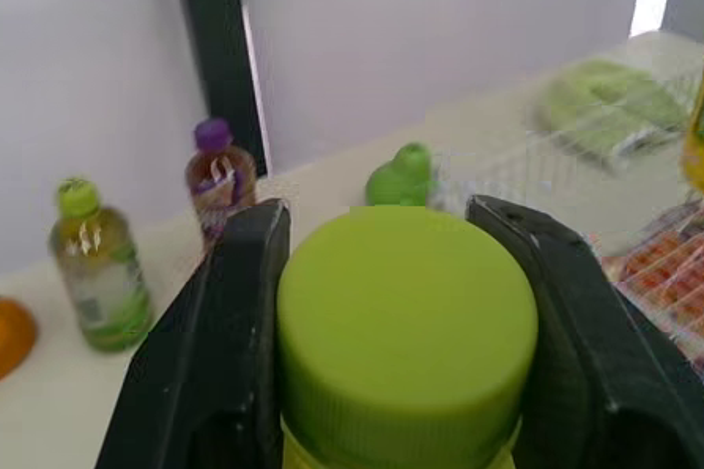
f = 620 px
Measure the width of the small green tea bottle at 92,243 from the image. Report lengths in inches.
2.2 inches
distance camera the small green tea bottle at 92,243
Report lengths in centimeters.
47.3 centimeters
